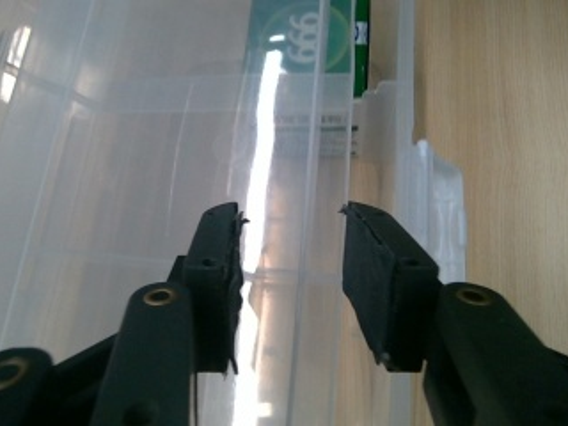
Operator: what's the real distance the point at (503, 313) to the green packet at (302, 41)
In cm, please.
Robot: 20.8 cm
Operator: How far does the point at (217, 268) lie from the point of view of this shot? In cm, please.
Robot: 7.7 cm
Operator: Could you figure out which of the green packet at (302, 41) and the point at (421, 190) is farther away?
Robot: the green packet at (302, 41)
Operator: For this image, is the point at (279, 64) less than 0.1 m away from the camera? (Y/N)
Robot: N
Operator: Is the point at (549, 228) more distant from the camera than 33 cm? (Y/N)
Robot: N
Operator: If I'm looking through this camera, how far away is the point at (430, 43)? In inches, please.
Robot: 12.0 in
